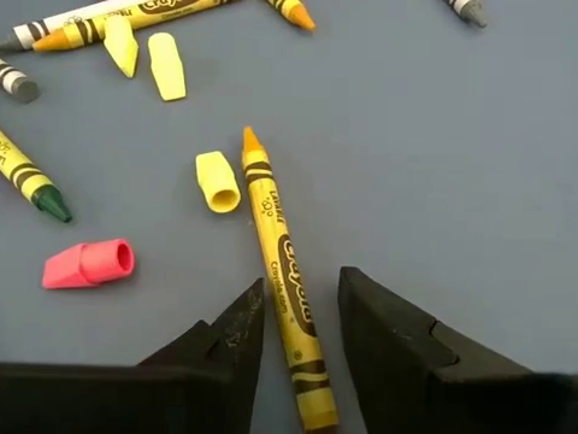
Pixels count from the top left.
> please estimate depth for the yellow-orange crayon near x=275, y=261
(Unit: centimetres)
approx. 10.4 centimetres
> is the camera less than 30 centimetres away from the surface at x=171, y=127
yep
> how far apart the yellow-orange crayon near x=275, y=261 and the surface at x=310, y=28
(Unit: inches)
approx. 4.0 inches
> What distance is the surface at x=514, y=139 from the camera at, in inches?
approx. 5.6 inches
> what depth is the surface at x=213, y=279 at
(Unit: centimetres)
approx. 10.7 centimetres
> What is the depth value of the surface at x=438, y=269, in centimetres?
approx. 11.5 centimetres
